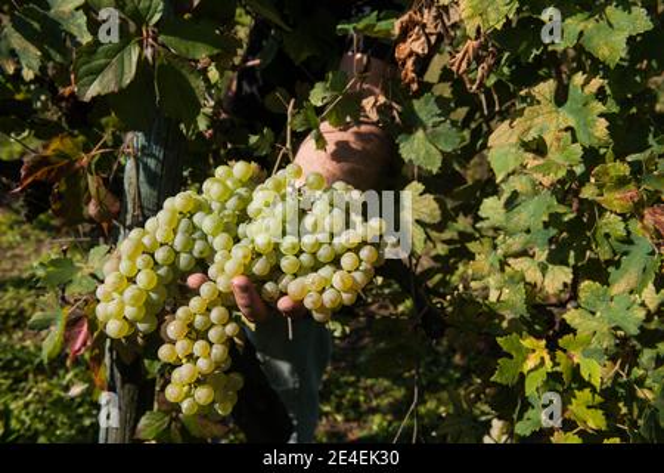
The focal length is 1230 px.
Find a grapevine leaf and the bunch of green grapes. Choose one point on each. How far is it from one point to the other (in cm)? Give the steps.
Grapevine leaf: at (607, 31), depth ≈ 117.3 cm
Bunch of green grapes: at (229, 250), depth ≈ 119.0 cm
Difference in the image plane ≈ 41.7 cm
Depth difference = 119.0 - 117.3 = 1.7 cm
Straight-line distance = sqrt(difference in the image plane^2 + depth difference^2) = sqrt(41.7^2 + 1.7^2) = 41.7 cm
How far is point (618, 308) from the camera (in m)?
1.229
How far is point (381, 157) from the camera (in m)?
1.382
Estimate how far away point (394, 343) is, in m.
1.491
